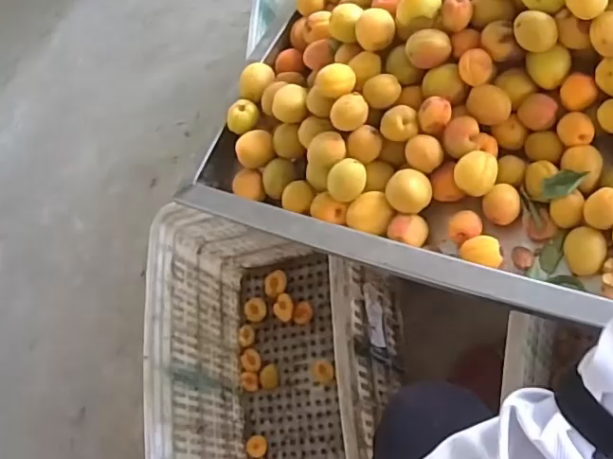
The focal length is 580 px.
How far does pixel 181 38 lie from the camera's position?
5.081 ft

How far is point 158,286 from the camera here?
92.3 cm

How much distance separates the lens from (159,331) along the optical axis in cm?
89.2

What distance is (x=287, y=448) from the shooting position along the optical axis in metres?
0.965

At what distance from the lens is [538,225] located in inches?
20.47

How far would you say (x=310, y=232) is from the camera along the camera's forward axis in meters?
0.582

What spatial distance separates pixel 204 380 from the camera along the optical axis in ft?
3.121

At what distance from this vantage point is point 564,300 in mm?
439

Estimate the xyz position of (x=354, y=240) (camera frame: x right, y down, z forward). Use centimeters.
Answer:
(4.7, 1.0, 55.6)

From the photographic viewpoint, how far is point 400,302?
0.977m
